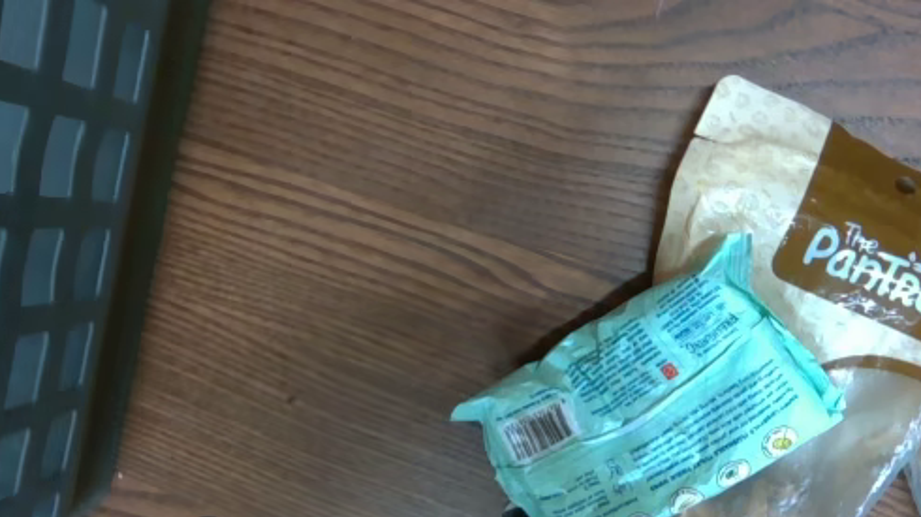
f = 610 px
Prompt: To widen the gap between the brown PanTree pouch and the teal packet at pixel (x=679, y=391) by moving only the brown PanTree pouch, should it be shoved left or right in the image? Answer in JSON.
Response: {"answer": "right"}

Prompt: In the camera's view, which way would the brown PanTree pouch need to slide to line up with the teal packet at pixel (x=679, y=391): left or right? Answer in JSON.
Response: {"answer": "left"}

